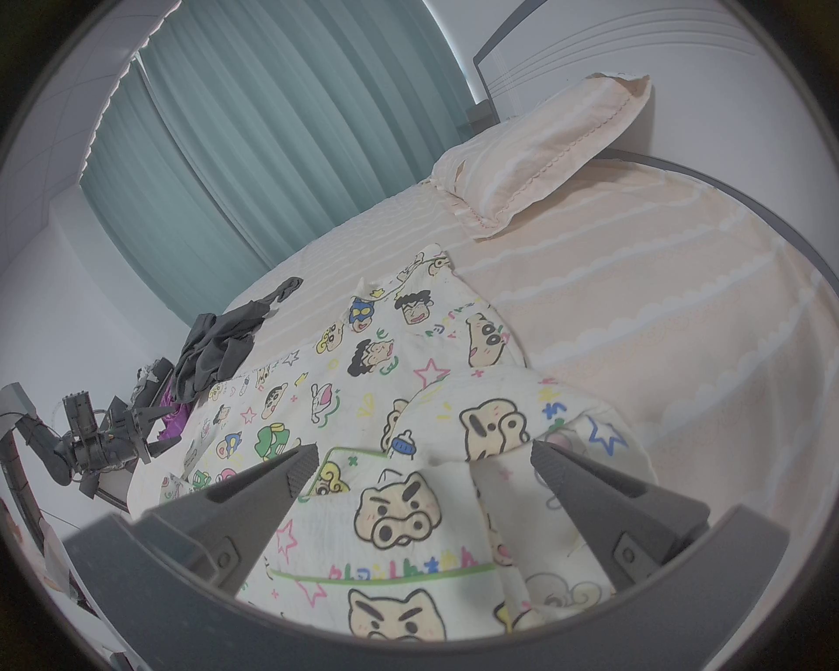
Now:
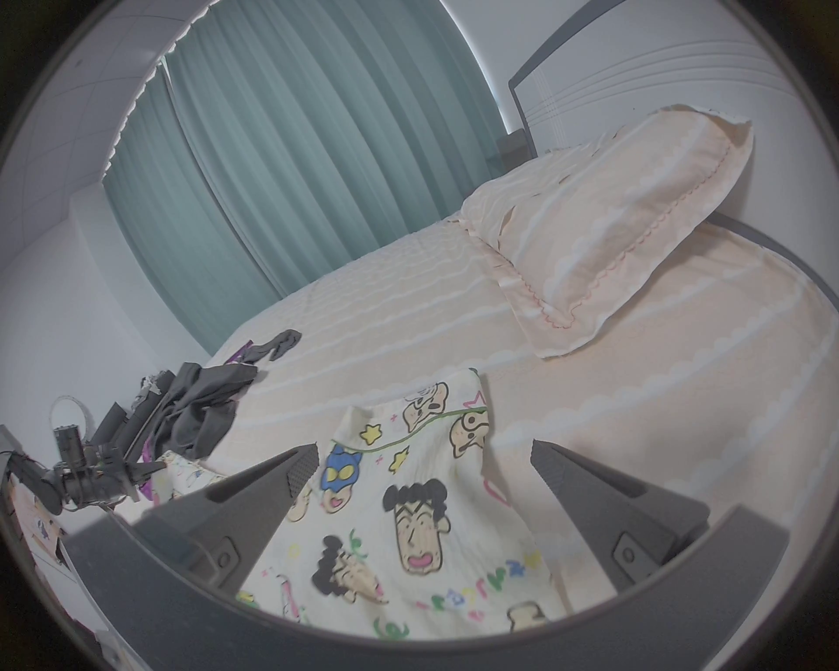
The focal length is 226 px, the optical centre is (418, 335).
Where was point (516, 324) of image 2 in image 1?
[462, 231]
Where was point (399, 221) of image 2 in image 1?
[377, 187]
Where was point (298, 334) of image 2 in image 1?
[300, 279]
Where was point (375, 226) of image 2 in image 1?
[355, 194]
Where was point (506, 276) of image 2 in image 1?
[460, 208]
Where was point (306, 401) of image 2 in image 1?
[318, 307]
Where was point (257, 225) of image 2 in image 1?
[242, 203]
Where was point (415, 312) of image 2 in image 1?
[396, 240]
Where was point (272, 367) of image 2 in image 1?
[280, 305]
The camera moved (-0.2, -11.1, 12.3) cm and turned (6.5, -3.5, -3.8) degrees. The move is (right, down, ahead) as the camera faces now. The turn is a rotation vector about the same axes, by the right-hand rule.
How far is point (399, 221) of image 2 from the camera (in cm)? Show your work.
Match in image 1: (377, 187)
Lens distortion: too large to triangulate
Estimated depth ≈ 122.2 cm
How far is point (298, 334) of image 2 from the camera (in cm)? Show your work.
Match in image 1: (300, 279)
Lens distortion: too large to triangulate
Estimated depth ≈ 52.1 cm
